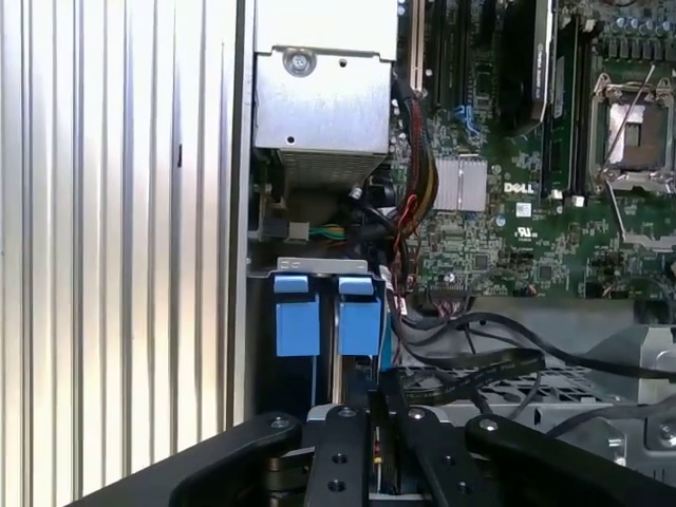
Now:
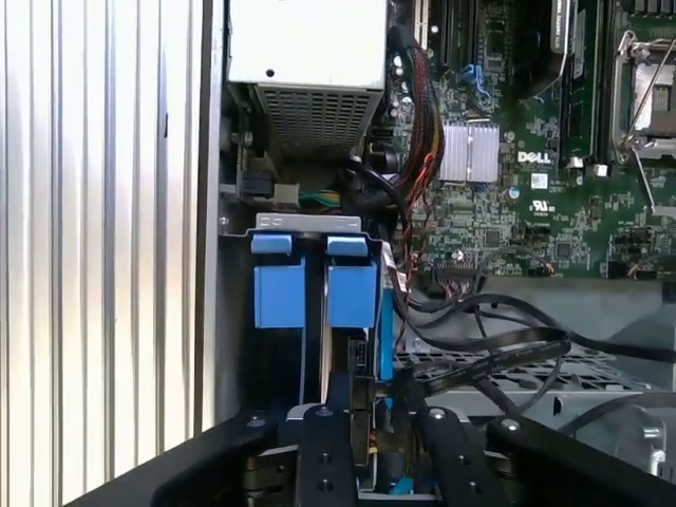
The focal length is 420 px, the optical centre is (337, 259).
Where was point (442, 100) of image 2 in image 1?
[435, 136]
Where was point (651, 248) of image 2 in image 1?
[624, 270]
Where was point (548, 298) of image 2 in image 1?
[531, 316]
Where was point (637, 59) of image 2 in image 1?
[611, 99]
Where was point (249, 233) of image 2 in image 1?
[271, 275]
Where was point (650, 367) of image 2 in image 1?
[620, 380]
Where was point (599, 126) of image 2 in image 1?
[577, 159]
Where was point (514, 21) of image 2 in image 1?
[500, 63]
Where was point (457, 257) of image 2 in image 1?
[449, 279]
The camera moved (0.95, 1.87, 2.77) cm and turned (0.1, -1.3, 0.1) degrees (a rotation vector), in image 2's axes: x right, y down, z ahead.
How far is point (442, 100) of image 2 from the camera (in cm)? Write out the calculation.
In image 1: (435, 136)
Lens distortion: small
Without the rotation = (435, 136) rotated by (-0.1, 1.3, -0.1) degrees = (445, 136)
Disparity in y = 136 - 100 = 36 px
Pixels from centre = 136 - 259 = -123 px
Depth = (focal length * move down - pixels from centre * move ahead) / disparity = (420 * 1.87 - (-123) * 2.77) / 36 = (785.4 - (-340.71)) / 36 = 1126.11 / 36 = 31.3 cm
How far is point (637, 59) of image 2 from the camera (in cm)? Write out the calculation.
In image 1: (611, 99)
Lens distortion: small
Without the rotation = (611, 99) rotated by (-0.1, 1.3, -0.1) degrees = (624, 97)
Disparity in y = 97 - 59 = 38 px
Pixels from centre = 97 - 259 = -162 px
Depth = (focal length * move down - pixels from centre * move ahead) / disparity = (420 * 1.87 - (-162) * 2.77) / 38 = (785.4 - (-448.74)) / 38 = 1234.14 / 38 = 32.5 cm
